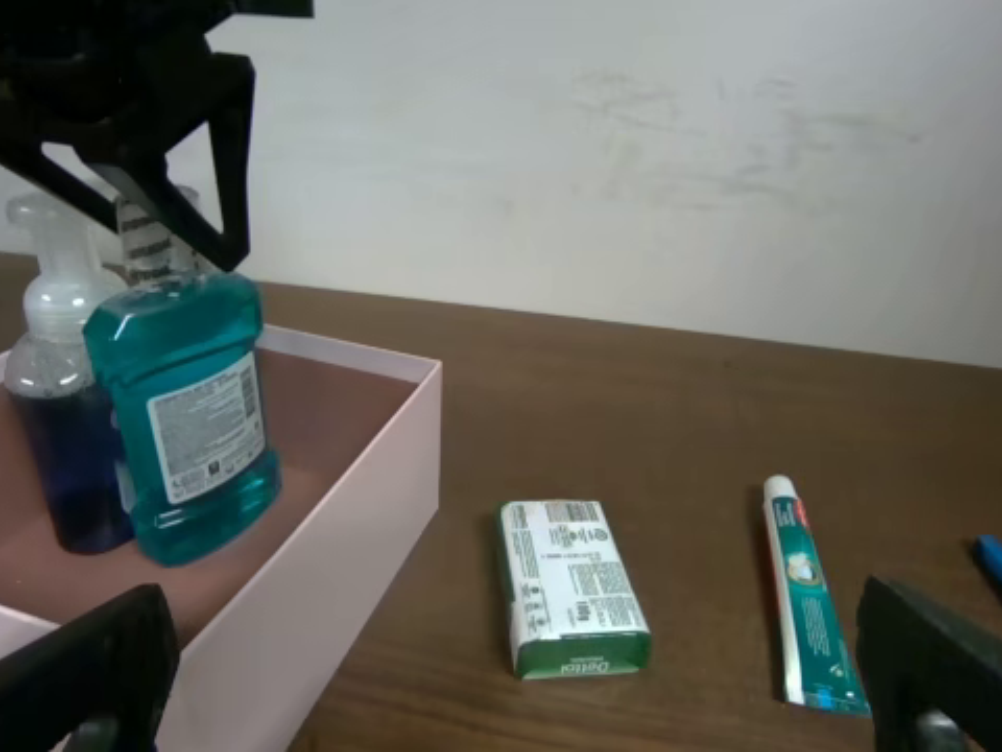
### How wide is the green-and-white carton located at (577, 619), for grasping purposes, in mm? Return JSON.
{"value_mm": 53}

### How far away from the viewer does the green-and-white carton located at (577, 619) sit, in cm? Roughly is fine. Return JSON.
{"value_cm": 28}

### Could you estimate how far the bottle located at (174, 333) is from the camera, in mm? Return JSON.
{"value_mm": 280}

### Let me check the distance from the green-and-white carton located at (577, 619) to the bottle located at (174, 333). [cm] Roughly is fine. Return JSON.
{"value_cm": 20}

